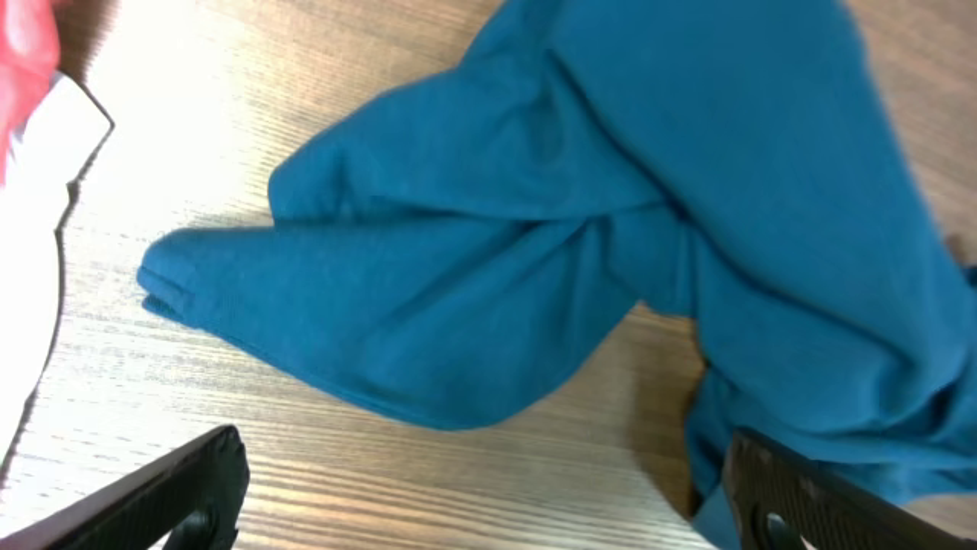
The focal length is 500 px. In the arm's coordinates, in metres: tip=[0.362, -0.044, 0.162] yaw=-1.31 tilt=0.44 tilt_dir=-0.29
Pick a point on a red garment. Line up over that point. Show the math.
Red garment: pixel (28, 37)
Spot straight below the gripper: (412, 316)
Error right in the picture ≈ -0.151 m
Error up in the picture ≈ 0.118 m
Picture right, in the arm's axes = (cos(yaw), sin(yaw)) = (cos(-1.31), sin(-1.31)) = (0.258, -0.966)
Picture up, in the arm's axes = (-sin(yaw), cos(yaw)) = (0.966, 0.258)
Move = error right × picture right + error up × picture up = -0.151 × (0.258, -0.966) + 0.118 × (0.966, 0.258) = (0.075, 0.176) m
Goal = tip + move = (0.362, -0.044) + (0.075, 0.176) = (0.437, 0.132) m
Distance to move = √(0.075² + 0.176²) = 0.191 m
Lined up to begin with (within 0.02 m)? 0.191 ≥ 0.02, so no
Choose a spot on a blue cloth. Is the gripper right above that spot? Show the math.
Blue cloth: pixel (646, 155)
Spot straight below the gripper: (412, 316)
Error right in the picture ≈ 0.108 m
Error up in the picture ≈ 0.081 m
Picture right, in the arm's axes = (cos(yaw), sin(yaw)) = (cos(-1.31), sin(-1.31)) = (0.258, -0.966)
Picture up, in the arm's axes = (-sin(yaw), cos(yaw)) = (0.966, 0.258)
Move = error right × picture right + error up × picture up = 0.108 × (0.258, -0.966) + 0.081 × (0.966, 0.258) = (0.106, -0.083) m
Goal = tip + move = (0.362, -0.044) + (0.106, -0.083) = (0.468, -0.127) m
Distance to move = √(0.106² + (-0.083)²) = 0.135 m
Lined up (within 0.02 m)? 0.135 ≥ 0.02, so no
